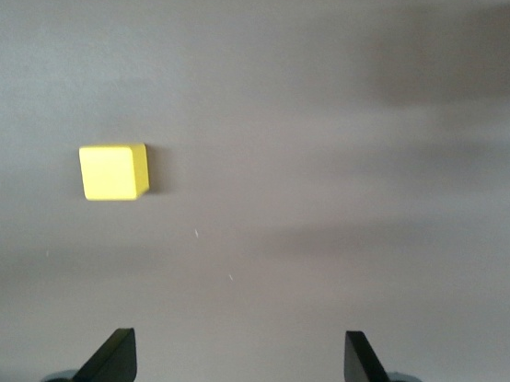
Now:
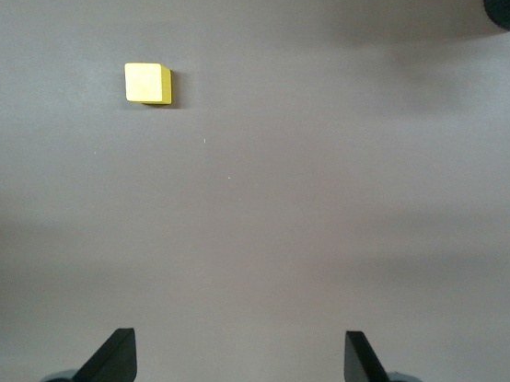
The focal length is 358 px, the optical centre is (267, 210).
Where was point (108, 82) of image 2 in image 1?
[59, 162]
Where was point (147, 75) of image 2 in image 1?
[113, 166]
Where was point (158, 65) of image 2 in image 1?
[128, 150]
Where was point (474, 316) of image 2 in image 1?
out of view
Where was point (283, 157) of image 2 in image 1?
[300, 248]
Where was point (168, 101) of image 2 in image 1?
[146, 189]
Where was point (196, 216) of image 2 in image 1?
[190, 323]
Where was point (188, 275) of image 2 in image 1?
out of view
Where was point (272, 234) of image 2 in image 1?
[286, 338]
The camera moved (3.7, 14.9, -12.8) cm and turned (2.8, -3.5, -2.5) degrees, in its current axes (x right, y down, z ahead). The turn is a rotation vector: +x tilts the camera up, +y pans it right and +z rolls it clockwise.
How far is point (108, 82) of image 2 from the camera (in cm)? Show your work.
In image 1: (59, 162)
Lens distortion: small
Without the rotation = (59, 162) rotated by (-2.8, 3.5, 2.5) degrees = (90, 173)
Shift in y = 173 - 82 = 91 px
Pixels from centre = 173 - 210 = -37 px
Depth = (focal length * move down - pixels from centre * move ahead) / shift = (358 * 14.9 - (-37) * (-12.8)) / 91 = (5334.2 - 473.6) / 91 = 4860.6 / 91 = 53.4 cm
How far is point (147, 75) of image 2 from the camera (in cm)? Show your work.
In image 1: (113, 166)
Lens distortion: small
Without the rotation = (113, 166) rotated by (-2.8, 3.5, 2.5) degrees = (141, 178)
Shift in y = 178 - 75 = 103 px
Pixels from centre = 178 - 210 = -32 px
Depth = (focal length * move down - pixels from centre * move ahead) / shift = (358 * 14.9 - (-32) * (-12.8)) / 103 = (5334.2 - 409.6) / 103 = 4924.6 / 103 = 47.8 cm
